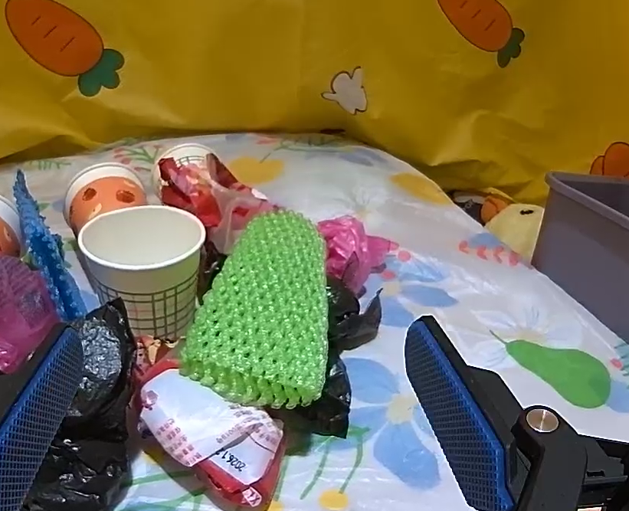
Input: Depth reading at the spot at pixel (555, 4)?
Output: The scene depth at the spot at pixel (555, 4) is 567 mm.
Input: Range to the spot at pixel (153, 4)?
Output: The spot at pixel (153, 4) is at a depth of 437 mm.
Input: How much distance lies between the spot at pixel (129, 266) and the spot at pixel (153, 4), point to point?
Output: The direct distance between the spot at pixel (129, 266) and the spot at pixel (153, 4) works out to 372 mm.
